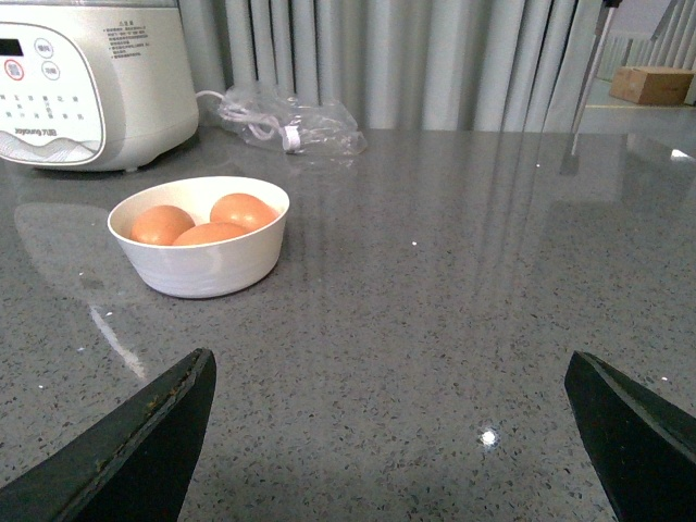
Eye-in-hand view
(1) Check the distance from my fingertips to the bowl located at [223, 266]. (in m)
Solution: Roughly 0.186 m.
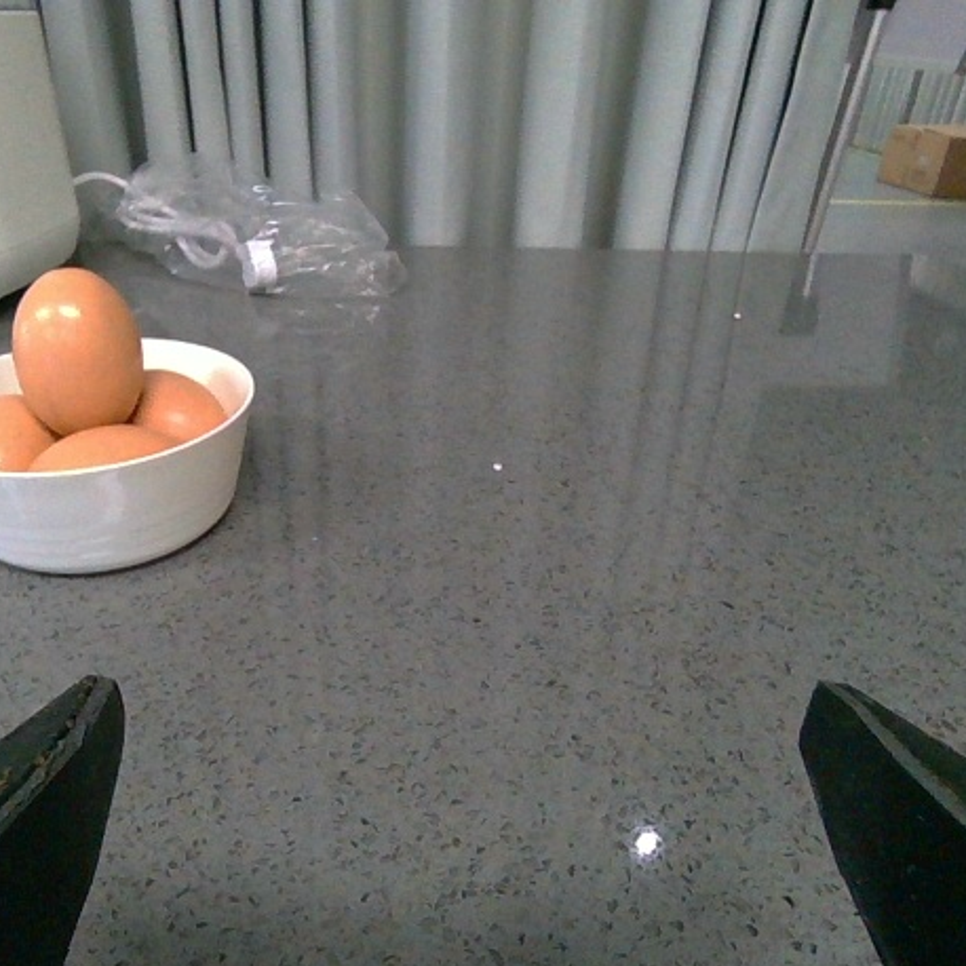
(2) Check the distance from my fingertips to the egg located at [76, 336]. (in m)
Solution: Roughly 0.223 m.
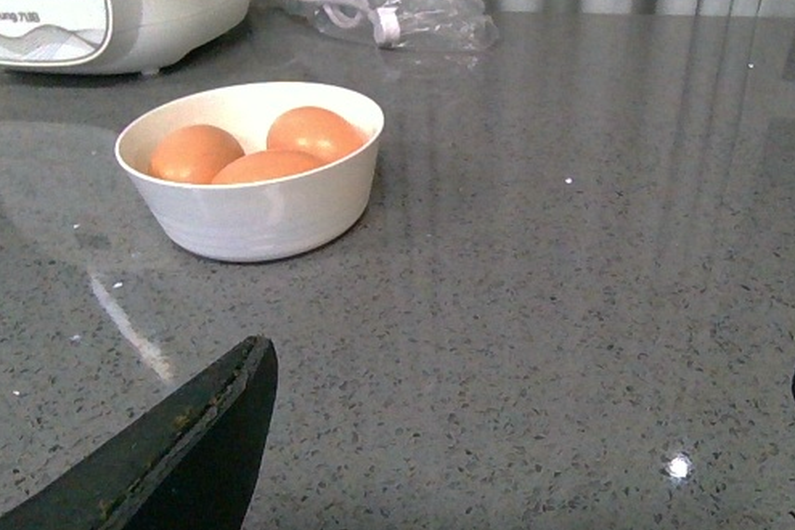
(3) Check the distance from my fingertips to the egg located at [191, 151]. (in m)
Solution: Roughly 0.236 m.
